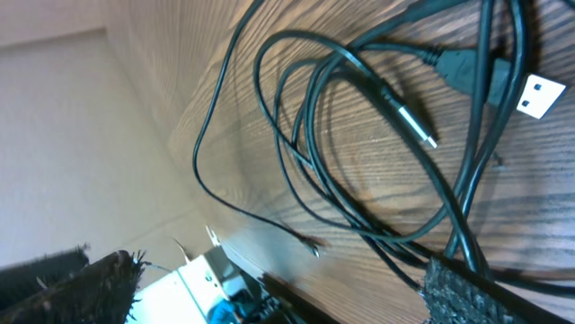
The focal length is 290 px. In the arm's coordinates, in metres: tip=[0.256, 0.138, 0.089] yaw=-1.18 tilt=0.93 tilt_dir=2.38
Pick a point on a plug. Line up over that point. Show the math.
Plug: at (544, 90)
Where the gripper would land: (448, 142)
Offset right in the picture: about 0.022 m
Offset up in the picture: about 0.041 m
Picture right, in the arm's axes = (cos(yaw), sin(yaw)) = (cos(-1.18), sin(-1.18)) = (0.381, -0.925)
Picture up, in the arm's axes = (-sin(yaw), cos(yaw)) = (0.925, 0.381)
Move = offset right * picture right + offset up * picture up = 0.022 * (0.381, -0.925) + 0.041 * (0.925, 0.381) = (0.046, -0.005) m
Target = tip + move = (0.256, 0.138) + (0.046, -0.005) = (0.302, 0.133) m
Distance to move = sqrt(0.046^2 + (-0.005)^2) = 0.046 m
Lined up before the move (within 0.02 m)? 0.046 >= 0.02, so no
